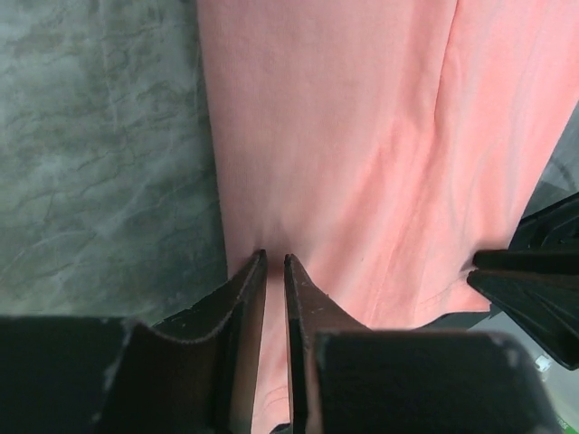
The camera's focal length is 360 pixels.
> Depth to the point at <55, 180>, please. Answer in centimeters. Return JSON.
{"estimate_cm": 9.6}
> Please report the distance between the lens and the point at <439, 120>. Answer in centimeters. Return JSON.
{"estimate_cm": 16.4}
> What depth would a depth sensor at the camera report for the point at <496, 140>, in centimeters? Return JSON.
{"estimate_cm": 19.7}
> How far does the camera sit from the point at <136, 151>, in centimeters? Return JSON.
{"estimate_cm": 10.4}
